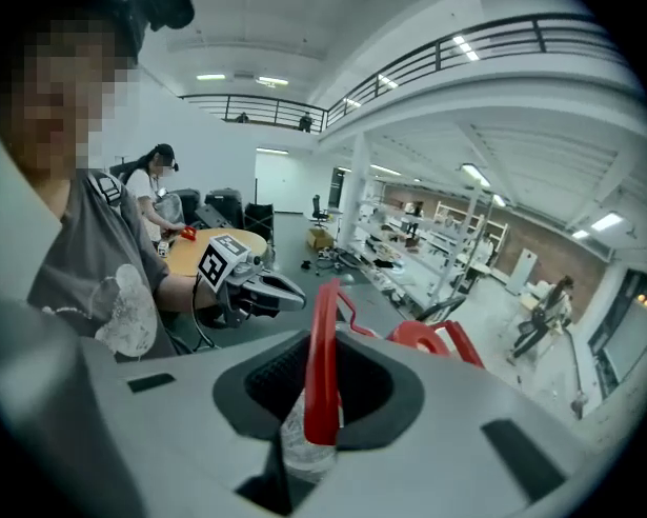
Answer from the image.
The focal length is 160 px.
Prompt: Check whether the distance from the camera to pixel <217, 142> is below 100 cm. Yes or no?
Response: No.

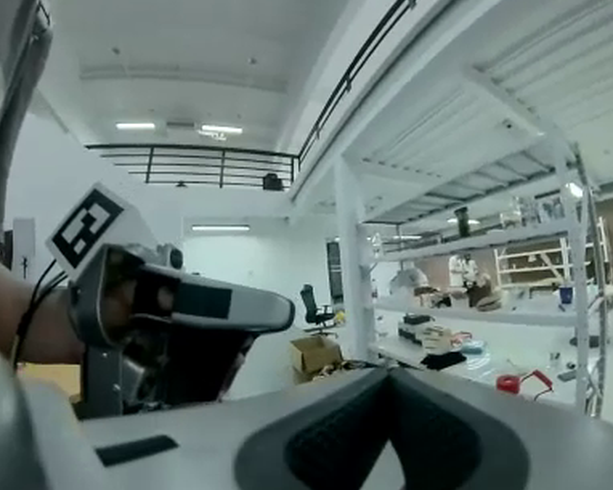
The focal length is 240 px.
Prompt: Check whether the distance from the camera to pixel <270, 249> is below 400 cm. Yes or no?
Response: No.

